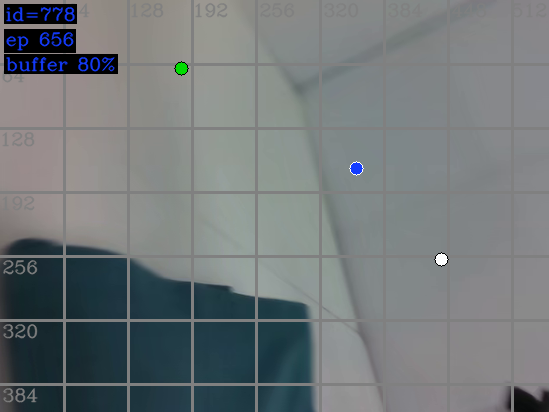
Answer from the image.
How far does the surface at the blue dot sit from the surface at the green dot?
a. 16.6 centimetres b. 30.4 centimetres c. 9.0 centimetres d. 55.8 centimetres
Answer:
d.
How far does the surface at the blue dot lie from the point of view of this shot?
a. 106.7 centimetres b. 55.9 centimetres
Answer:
a.
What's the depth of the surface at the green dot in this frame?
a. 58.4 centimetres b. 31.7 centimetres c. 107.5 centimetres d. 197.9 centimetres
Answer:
a.
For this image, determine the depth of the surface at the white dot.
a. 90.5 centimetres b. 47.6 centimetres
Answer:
a.
